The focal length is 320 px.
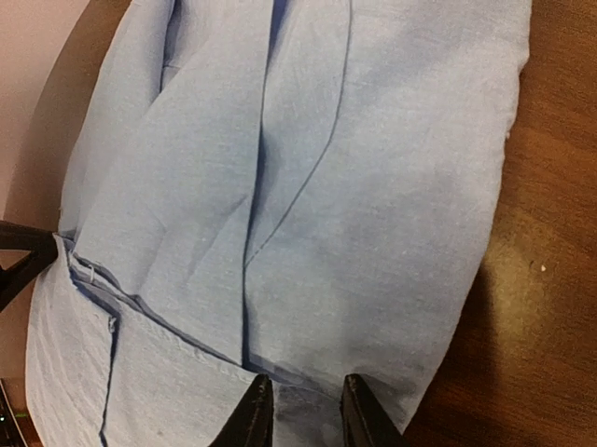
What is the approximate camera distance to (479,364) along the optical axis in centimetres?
7.8

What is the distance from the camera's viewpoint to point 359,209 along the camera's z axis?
0.102 meters

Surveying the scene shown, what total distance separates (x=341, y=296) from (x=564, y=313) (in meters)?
0.072

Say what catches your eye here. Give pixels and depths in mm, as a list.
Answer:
- shirt (326, 186): 109 mm

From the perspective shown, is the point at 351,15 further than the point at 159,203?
No

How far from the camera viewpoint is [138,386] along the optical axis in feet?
0.446

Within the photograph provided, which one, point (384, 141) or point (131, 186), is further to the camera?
point (131, 186)

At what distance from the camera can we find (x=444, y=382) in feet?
0.268

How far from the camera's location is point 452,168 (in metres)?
0.090

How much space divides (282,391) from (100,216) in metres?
0.141

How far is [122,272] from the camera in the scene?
149 millimetres

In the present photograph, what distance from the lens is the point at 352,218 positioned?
0.336ft

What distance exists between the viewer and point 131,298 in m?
0.146

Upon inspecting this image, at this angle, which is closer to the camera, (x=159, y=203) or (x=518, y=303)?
(x=518, y=303)

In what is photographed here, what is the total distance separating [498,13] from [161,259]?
0.563ft

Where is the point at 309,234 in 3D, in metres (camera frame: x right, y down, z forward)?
(0.002, 0.004, 0.109)

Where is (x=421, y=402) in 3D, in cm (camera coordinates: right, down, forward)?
(3.7, 5.7, 8.3)

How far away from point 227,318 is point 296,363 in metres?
0.033
